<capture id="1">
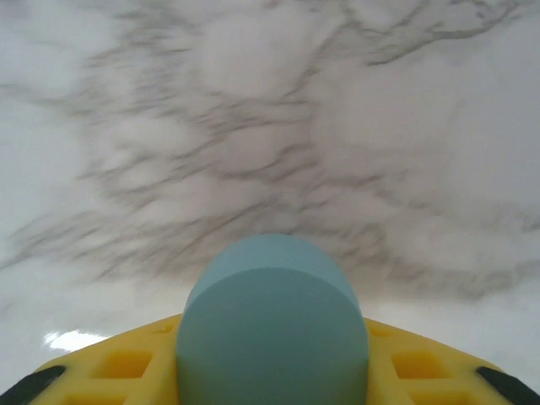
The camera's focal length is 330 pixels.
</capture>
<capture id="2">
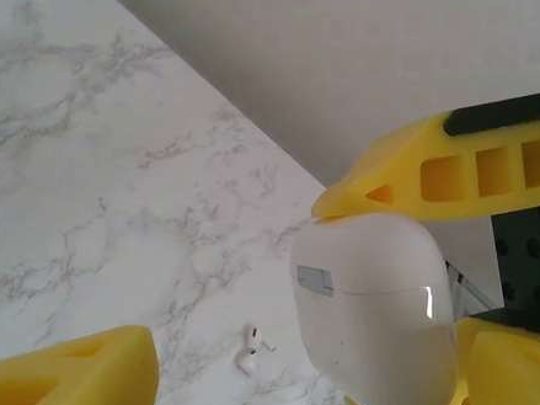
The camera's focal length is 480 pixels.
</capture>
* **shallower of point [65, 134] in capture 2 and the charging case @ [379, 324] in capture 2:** the charging case @ [379, 324] in capture 2
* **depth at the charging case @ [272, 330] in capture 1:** 63 mm
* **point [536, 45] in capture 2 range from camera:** 542 mm
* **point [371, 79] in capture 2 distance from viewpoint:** 649 mm
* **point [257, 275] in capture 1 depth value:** 64 mm
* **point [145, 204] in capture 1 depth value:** 102 mm
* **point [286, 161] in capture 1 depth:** 98 mm
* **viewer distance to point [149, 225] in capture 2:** 487 mm
